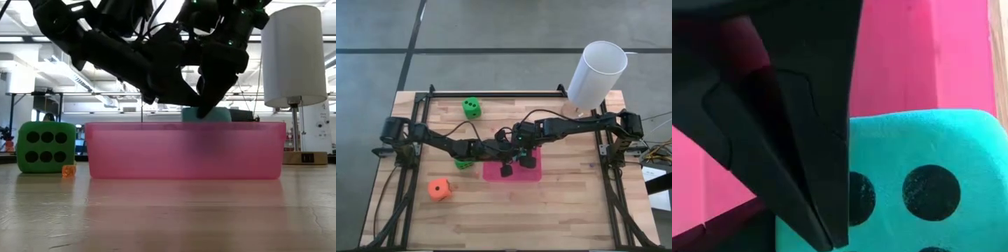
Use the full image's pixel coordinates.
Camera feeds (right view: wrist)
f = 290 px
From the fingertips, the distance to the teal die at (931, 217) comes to 2.6 cm.
